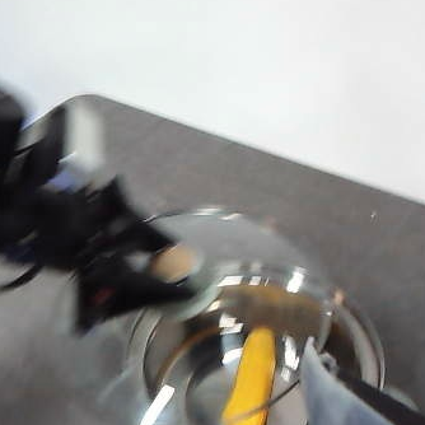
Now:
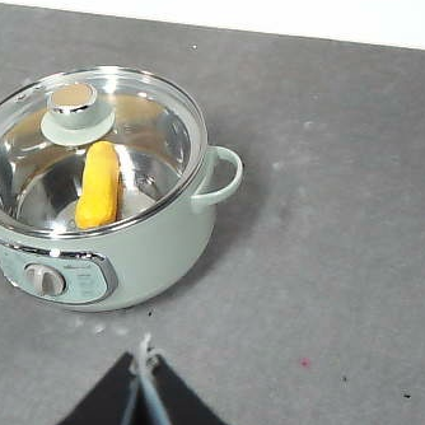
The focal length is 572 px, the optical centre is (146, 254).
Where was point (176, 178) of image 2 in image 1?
hidden
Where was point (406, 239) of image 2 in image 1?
out of view
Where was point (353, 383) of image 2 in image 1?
out of view
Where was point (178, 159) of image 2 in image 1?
hidden
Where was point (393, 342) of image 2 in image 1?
out of view
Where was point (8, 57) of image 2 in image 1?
[179, 186]
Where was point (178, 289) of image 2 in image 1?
out of view
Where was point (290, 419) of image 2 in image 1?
out of view
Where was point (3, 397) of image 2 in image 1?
out of view
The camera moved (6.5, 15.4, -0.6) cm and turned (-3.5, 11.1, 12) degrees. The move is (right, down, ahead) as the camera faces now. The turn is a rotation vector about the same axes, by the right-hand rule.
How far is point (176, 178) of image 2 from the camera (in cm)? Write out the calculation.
Match in image 1: hidden, so can't triangulate
Depth by eye ≈ 60.0 cm
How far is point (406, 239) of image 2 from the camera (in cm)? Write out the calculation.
Match in image 1: out of view, so can't triangulate
Depth by eye ≈ 60.5 cm
